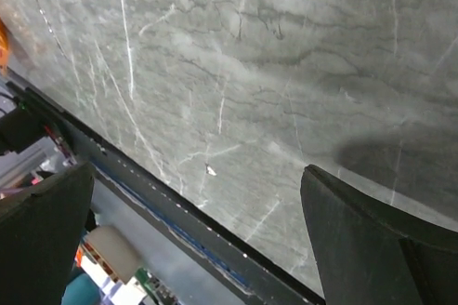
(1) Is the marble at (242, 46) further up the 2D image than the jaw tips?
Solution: yes
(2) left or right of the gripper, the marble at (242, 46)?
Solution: right
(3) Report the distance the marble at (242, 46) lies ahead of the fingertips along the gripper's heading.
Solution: 40 millimeters
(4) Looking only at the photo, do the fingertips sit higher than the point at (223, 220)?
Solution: yes
